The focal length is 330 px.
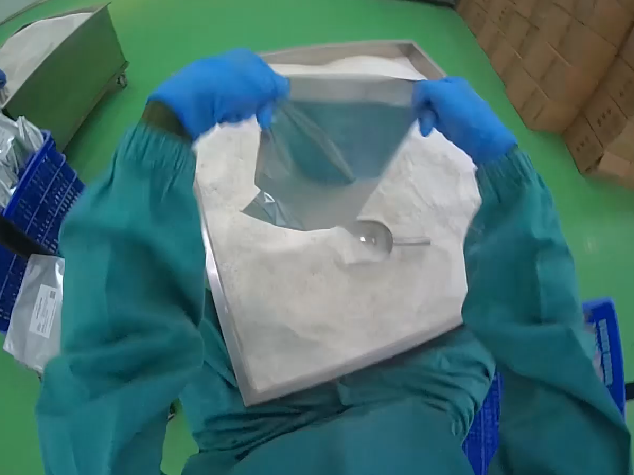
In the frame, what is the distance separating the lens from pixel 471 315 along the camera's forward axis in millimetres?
309

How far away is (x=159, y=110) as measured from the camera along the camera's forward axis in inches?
7.57

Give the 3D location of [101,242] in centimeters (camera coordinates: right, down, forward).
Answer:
(-14.1, 0.2, 18.0)

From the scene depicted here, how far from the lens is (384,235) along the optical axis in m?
0.67

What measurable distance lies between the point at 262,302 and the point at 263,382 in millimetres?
138

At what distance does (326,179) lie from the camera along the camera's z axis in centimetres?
36.7

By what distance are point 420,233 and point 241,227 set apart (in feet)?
1.21

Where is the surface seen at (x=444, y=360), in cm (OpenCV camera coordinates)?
(22.7, 21.3, 51.4)

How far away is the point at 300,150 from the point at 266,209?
0.16 metres

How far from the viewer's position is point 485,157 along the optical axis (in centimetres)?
28.3

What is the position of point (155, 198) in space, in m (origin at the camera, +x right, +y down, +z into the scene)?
(-0.108, -0.027, 0.200)

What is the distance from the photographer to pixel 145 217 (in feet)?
0.64

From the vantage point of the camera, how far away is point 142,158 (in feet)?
0.61

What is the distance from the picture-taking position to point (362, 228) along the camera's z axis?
67.2 centimetres

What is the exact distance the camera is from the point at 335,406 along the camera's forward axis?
48.8 cm
